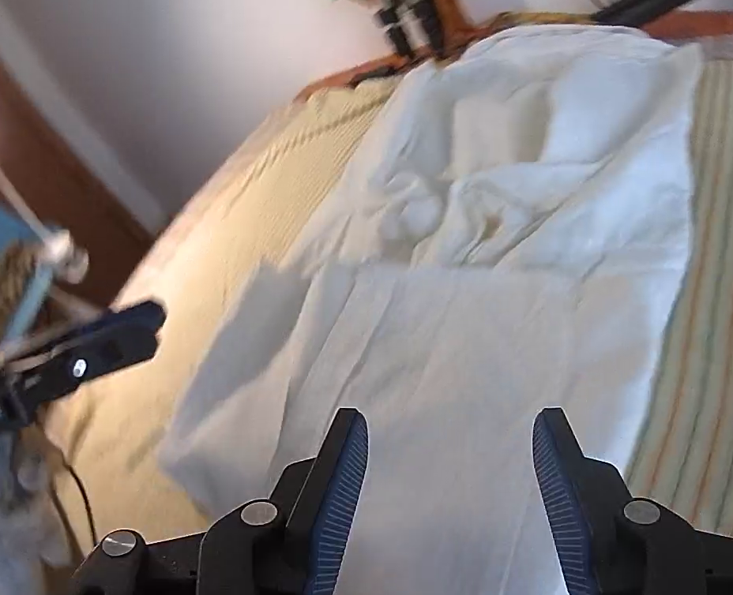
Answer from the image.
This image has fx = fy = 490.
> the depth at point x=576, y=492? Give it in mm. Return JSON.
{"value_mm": 77}
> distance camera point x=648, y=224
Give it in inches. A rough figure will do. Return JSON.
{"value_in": 8}
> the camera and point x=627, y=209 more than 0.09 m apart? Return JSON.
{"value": true}
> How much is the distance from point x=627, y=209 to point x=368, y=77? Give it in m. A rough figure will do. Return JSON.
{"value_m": 0.42}
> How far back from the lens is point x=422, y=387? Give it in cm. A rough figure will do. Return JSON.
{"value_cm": 19}
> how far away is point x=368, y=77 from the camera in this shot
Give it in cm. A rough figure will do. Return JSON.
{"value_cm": 54}
